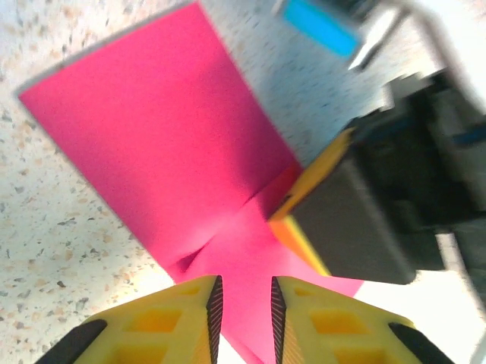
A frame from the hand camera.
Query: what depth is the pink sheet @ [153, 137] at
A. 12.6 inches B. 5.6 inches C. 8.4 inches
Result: B. 5.6 inches
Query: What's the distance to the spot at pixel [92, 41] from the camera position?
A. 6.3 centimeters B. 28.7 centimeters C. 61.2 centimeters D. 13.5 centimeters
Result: D. 13.5 centimeters
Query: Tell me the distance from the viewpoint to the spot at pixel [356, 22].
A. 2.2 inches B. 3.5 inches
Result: B. 3.5 inches
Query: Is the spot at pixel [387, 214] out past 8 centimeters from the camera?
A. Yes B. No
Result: A. Yes
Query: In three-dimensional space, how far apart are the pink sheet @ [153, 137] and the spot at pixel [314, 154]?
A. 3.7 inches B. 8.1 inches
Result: A. 3.7 inches
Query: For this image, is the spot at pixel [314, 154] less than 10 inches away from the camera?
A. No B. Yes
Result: B. Yes
